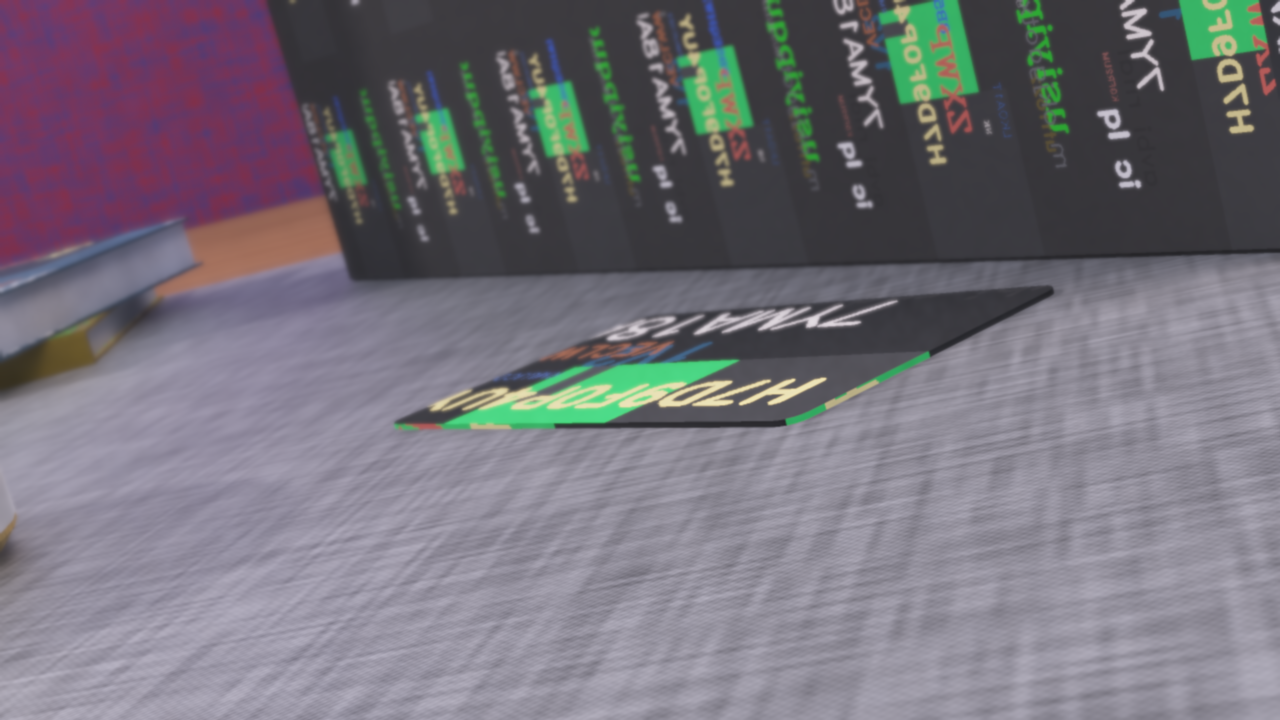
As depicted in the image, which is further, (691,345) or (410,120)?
(410,120)

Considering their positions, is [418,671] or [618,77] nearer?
[418,671]

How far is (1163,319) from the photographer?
8.47 inches

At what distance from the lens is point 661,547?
18.0 cm

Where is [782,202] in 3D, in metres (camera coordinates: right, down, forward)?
(0.025, -0.027, 0.319)

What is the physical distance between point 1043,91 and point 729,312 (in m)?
0.062

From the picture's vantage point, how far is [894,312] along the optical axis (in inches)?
10.13

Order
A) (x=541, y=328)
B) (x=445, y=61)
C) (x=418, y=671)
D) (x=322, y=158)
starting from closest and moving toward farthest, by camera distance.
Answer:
(x=418, y=671) < (x=541, y=328) < (x=445, y=61) < (x=322, y=158)

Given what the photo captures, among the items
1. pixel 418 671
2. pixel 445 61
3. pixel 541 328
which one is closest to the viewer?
pixel 418 671

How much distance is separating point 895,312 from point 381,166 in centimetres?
22.9

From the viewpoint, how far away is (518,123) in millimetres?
391

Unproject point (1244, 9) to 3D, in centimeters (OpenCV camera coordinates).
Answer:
(7.3, -4.2, 22.4)

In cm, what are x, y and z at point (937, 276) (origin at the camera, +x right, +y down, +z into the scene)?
(4.5, -1.3, 28.0)

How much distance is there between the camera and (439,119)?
42.3 centimetres

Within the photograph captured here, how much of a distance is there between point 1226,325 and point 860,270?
0.103m

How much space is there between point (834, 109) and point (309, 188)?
72.4 cm

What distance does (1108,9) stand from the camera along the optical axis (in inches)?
9.54

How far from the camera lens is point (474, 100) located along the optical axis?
0.405 metres

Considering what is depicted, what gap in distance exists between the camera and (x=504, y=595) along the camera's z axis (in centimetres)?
17.8

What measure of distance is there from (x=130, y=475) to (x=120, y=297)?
0.778 ft

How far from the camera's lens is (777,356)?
249 mm

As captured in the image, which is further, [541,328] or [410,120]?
[410,120]

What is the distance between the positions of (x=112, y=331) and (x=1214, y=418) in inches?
15.82
